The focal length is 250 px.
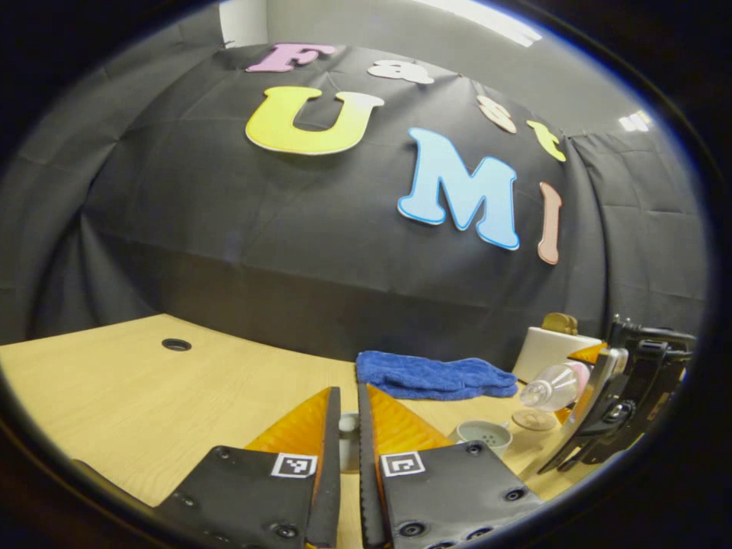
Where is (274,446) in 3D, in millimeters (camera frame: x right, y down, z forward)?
(-29, 66, 58)

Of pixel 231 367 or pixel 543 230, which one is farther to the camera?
pixel 543 230

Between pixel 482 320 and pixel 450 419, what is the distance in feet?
1.159

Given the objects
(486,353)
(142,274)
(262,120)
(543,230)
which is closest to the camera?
(142,274)

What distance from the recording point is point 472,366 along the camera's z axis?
53.1 centimetres

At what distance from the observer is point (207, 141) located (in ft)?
1.462

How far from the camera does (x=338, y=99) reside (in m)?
0.546

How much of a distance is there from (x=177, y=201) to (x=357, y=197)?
17.53 inches

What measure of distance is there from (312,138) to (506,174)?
592mm

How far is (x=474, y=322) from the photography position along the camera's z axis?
583 millimetres

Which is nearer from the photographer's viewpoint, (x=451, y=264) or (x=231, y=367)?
(x=231, y=367)

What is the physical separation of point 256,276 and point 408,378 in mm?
387

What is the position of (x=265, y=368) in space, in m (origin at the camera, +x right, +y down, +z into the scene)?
(-0.175, 0.189, 0.373)

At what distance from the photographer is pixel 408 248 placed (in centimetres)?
55.3

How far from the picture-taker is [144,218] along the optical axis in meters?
0.412

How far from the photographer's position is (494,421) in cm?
29.7

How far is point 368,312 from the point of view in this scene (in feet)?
1.754

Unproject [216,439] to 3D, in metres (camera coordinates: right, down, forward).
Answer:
(-0.143, 0.186, 0.152)

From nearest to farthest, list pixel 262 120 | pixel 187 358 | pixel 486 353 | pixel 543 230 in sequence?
pixel 187 358
pixel 262 120
pixel 486 353
pixel 543 230

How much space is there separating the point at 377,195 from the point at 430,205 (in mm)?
136

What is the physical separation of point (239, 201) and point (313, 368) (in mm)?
441

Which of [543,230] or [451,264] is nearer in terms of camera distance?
[451,264]

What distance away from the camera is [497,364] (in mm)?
600
